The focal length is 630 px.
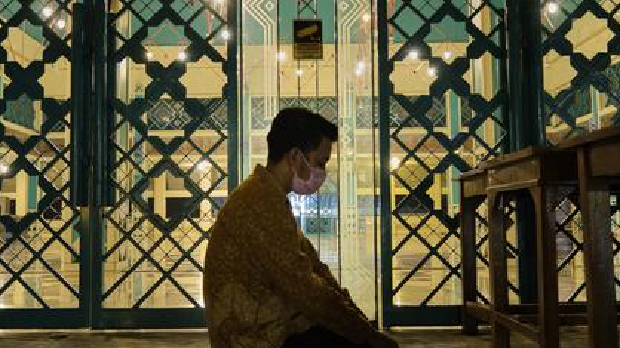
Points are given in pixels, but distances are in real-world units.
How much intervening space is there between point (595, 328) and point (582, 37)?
110 inches

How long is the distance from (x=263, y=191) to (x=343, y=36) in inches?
91.5

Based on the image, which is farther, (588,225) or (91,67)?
(91,67)

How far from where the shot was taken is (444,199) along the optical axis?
423 cm

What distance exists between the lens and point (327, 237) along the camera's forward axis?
433 centimetres

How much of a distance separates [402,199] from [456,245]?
1.59ft

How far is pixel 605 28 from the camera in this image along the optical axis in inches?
169

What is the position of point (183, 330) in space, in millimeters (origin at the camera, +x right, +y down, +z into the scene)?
(-824, 1023, 4079)

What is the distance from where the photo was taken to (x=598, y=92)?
427 centimetres

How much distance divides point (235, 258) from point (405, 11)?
262cm

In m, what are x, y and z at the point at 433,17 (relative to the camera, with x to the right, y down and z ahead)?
(0.84, -1.07, 4.26)

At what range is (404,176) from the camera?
13.9ft

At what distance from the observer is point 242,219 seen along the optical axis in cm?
227

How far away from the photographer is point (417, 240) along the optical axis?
13.8ft

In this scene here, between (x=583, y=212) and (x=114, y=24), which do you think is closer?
(x=583, y=212)

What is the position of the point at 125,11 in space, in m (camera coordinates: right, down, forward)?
(-1.26, -1.12, 4.31)

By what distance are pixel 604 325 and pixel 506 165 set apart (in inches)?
36.5

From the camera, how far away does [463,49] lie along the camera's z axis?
14.1ft

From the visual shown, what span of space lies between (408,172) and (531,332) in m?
1.81

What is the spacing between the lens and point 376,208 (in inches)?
164
